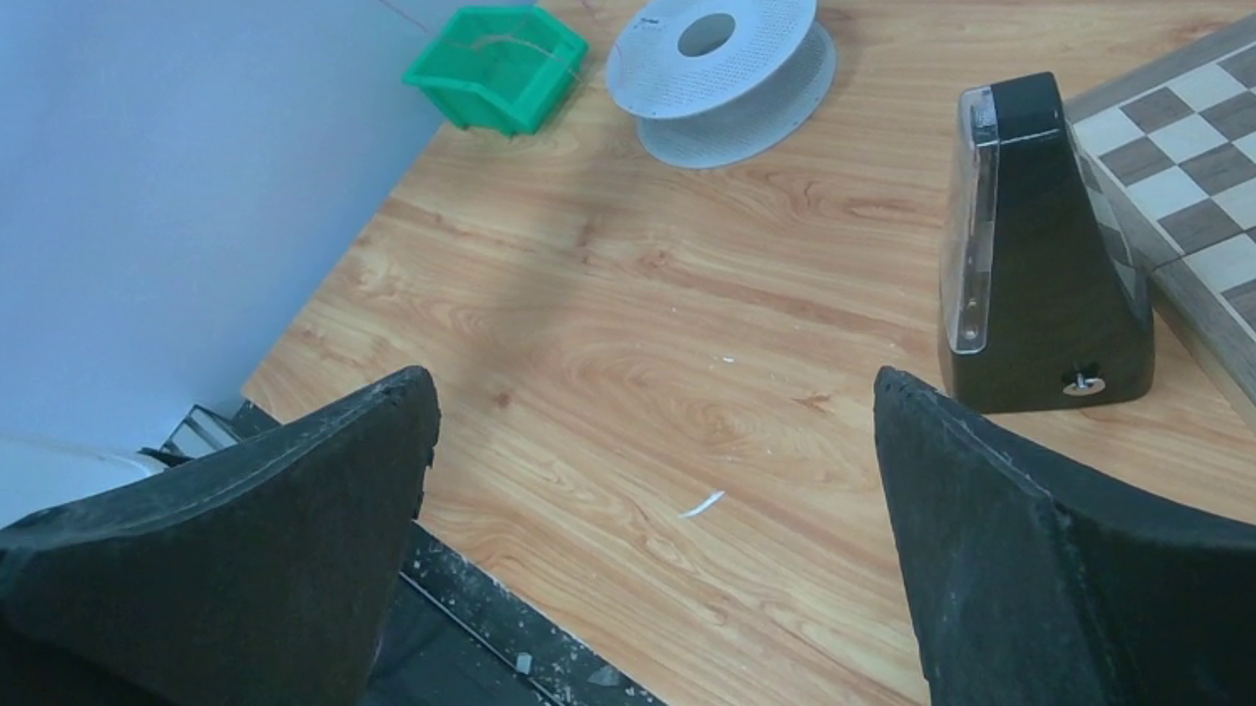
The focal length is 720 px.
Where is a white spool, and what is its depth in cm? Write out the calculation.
Location: (720, 76)
Endpoints: (628, 112), (814, 19)
Size in pixels = √((814 - 628)² + (112 - 19)²) = 208 px
Real size ≈ 16.9 cm
Distance from the camera = focal length × real size / size in pixels = 720 × 16.9 / 208 = 58.5 cm
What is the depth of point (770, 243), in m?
0.560
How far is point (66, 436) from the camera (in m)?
0.686
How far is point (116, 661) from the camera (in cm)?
6.5
